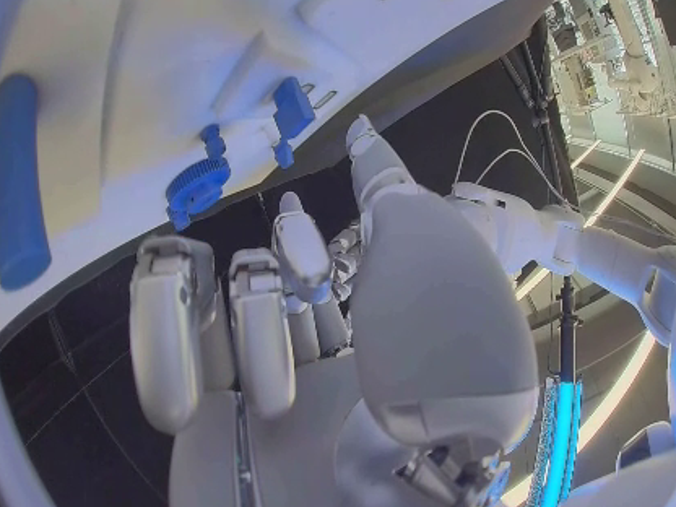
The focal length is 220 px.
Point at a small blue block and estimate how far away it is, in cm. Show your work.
Location: (288, 109)
Endpoints: (280, 87), (302, 131)
Span in pixels = sqrt((302 - 280)**2 + (131 - 87)**2) = 49 px
Actual span ~ 2.9 cm
Depth = focal length * actual span / span in pixels = 220 * 2.9 / 49 = 13.0 cm
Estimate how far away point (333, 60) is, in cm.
13.5
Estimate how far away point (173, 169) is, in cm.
12.5
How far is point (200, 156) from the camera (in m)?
0.142
